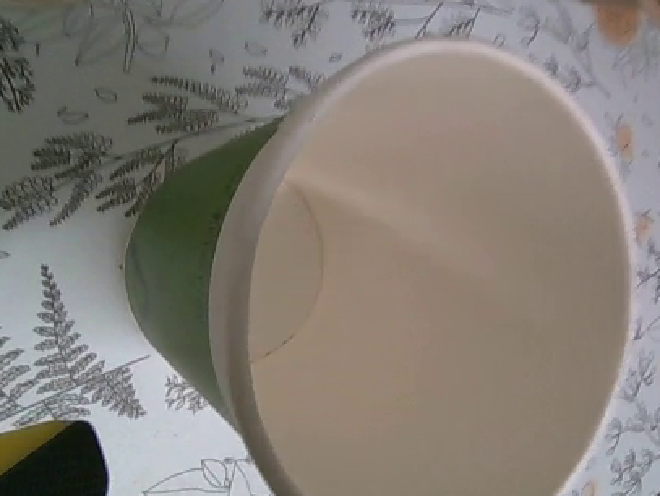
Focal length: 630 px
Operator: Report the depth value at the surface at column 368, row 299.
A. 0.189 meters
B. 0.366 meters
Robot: A
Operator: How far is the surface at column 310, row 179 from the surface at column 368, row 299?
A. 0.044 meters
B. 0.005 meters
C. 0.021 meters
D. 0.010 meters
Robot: A
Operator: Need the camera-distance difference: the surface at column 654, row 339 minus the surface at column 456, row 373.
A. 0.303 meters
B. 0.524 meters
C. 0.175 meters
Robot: C
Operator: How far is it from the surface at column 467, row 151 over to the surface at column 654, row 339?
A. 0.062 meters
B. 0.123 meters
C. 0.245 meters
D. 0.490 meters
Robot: C
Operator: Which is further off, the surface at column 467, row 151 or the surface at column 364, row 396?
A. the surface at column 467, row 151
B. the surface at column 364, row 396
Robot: B
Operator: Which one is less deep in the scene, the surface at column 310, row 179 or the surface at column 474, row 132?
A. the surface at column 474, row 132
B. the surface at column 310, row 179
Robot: A
